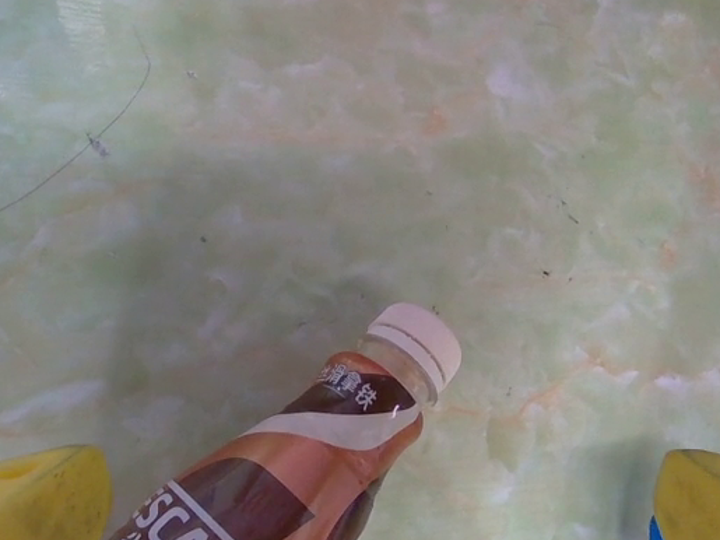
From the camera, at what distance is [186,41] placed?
0.216m

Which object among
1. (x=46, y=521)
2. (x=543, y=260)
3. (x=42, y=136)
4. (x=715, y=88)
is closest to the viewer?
(x=46, y=521)

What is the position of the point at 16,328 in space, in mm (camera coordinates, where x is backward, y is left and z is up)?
(-176, 109, -18)

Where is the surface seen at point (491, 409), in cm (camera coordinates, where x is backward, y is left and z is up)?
(-20.7, -5.0, -5.3)

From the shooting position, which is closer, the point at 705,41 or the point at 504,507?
the point at 504,507

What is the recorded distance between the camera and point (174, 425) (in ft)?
0.590

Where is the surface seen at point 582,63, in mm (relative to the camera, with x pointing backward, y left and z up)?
(-263, -108, 100)

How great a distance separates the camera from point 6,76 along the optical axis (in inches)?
7.73

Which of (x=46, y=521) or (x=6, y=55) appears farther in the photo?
(x=6, y=55)

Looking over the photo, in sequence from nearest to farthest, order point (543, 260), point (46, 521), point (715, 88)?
1. point (46, 521)
2. point (543, 260)
3. point (715, 88)

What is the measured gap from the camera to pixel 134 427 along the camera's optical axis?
177 millimetres

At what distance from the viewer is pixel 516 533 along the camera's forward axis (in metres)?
0.197

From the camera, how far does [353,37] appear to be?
0.772 ft

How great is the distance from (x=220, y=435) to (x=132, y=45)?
0.488ft

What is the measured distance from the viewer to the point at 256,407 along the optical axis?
0.187 metres

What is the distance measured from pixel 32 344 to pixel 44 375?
0.011m

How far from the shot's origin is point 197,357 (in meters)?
0.187

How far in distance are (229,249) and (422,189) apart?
0.265ft

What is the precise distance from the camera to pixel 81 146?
19.6cm

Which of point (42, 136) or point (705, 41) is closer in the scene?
point (42, 136)

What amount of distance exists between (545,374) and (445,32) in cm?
15.6

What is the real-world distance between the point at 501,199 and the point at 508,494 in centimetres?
11.7

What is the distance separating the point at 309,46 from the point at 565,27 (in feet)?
0.429
